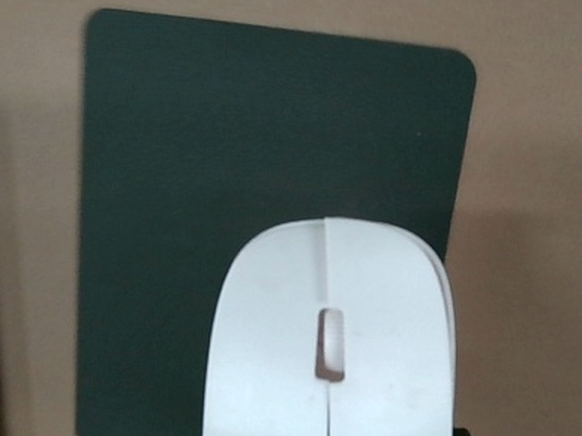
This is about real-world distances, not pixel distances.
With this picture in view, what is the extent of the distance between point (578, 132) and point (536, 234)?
4.1 centimetres

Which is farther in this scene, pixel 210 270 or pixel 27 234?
pixel 27 234

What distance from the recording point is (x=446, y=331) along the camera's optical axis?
127 mm

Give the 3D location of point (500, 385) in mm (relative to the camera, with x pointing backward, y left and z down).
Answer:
(-229, -87, 70)

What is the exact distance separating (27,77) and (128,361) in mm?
133

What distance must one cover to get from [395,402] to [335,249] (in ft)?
0.12

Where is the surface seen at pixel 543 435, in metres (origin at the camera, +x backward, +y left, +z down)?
(-0.226, -0.105, 0.091)

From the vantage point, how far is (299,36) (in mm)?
232

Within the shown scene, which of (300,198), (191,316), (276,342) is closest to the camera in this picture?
(276,342)

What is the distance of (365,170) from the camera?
23.1cm

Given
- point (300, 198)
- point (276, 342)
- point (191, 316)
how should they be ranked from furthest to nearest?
point (191, 316) → point (300, 198) → point (276, 342)

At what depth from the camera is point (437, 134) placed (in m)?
0.22

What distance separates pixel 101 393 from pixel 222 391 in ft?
0.58

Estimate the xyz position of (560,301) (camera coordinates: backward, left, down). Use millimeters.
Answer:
(-217, -106, 33)

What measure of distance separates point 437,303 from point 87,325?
7.97 inches

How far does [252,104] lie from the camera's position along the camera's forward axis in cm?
24.1

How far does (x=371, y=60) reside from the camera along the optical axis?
0.23 metres

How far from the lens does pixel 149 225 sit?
264mm

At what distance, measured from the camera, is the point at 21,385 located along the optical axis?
29.9cm

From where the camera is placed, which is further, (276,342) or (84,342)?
(84,342)

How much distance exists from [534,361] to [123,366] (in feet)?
0.61

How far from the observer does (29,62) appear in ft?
0.88

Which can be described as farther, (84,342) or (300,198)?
(84,342)
